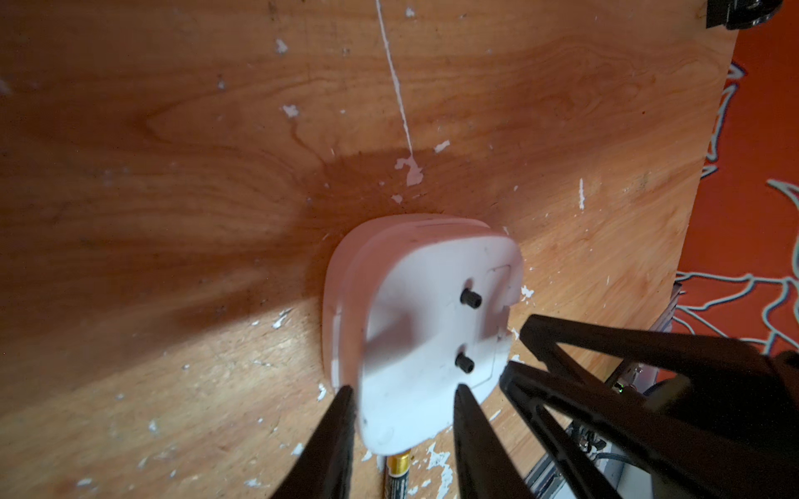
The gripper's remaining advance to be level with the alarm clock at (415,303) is 1.8 centimeters.
